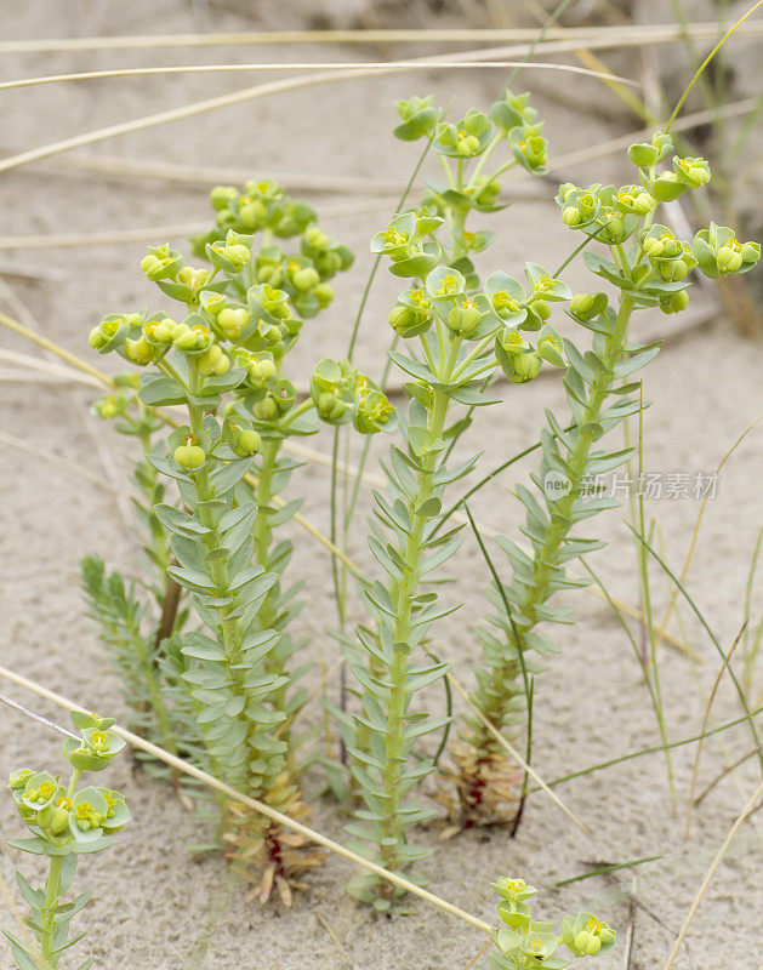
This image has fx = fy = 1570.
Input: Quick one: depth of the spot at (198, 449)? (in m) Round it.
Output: 0.47 metres
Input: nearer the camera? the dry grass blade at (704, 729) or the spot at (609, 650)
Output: the dry grass blade at (704, 729)
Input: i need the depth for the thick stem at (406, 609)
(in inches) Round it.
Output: 20 inches
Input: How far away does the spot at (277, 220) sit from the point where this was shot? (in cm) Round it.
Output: 57 centimetres
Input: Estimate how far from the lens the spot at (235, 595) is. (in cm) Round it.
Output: 51 centimetres
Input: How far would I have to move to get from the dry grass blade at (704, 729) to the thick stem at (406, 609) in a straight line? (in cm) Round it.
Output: 14 centimetres
